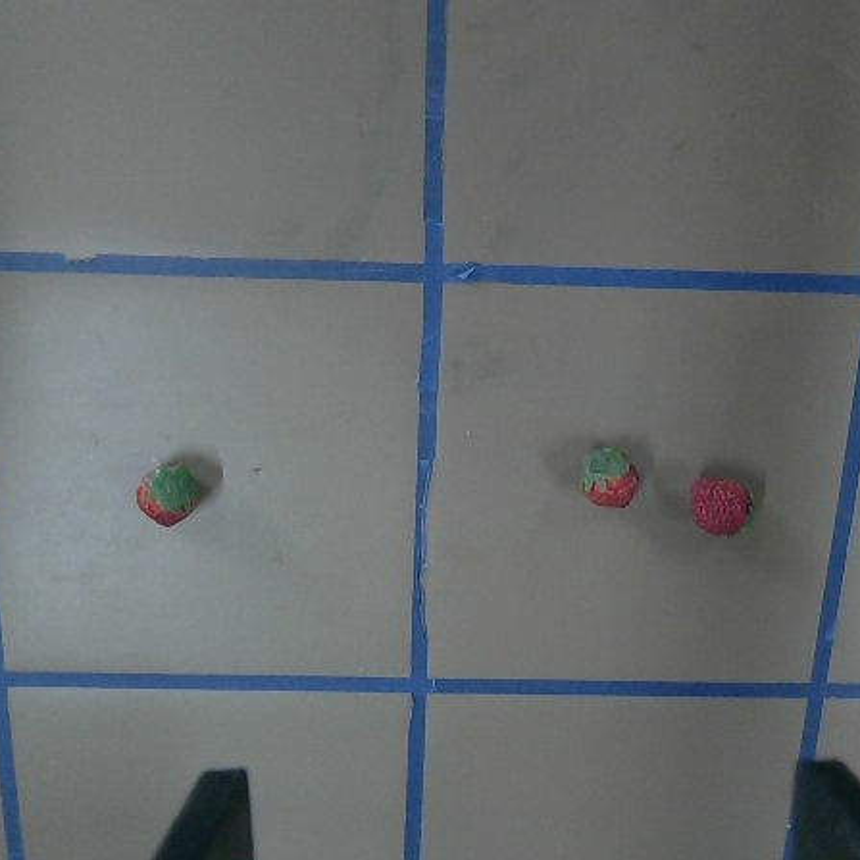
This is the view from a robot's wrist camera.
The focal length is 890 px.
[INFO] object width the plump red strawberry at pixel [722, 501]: 3 centimeters.
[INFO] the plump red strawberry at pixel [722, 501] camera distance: 48 centimeters.
